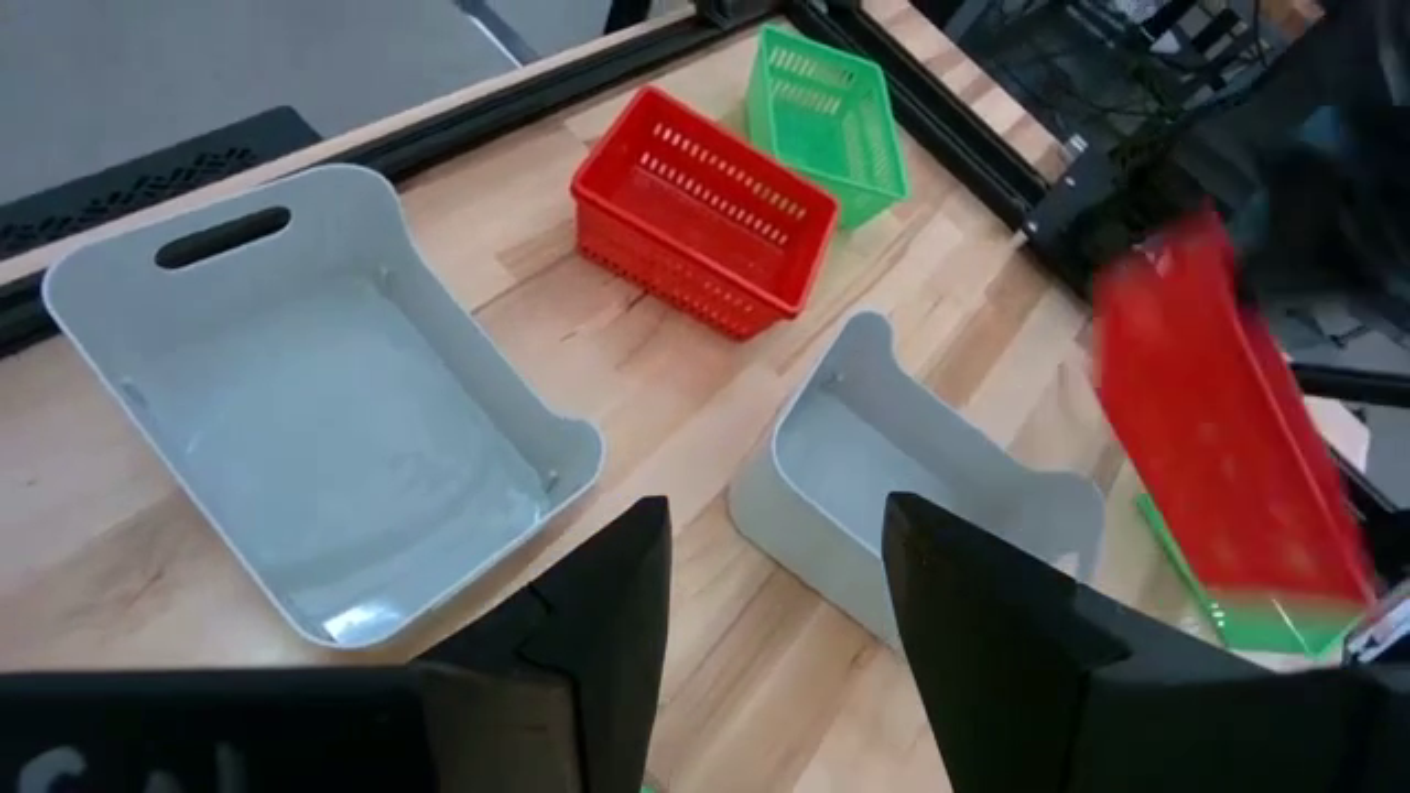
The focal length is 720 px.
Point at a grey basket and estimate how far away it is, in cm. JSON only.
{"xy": [375, 461], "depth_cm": 35.2}
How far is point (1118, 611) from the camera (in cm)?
6.8
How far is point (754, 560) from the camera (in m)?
0.412
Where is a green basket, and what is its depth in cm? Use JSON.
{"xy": [820, 102], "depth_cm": 61.0}
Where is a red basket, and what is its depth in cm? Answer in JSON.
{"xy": [701, 221], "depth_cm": 50.3}
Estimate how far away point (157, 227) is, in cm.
28.4
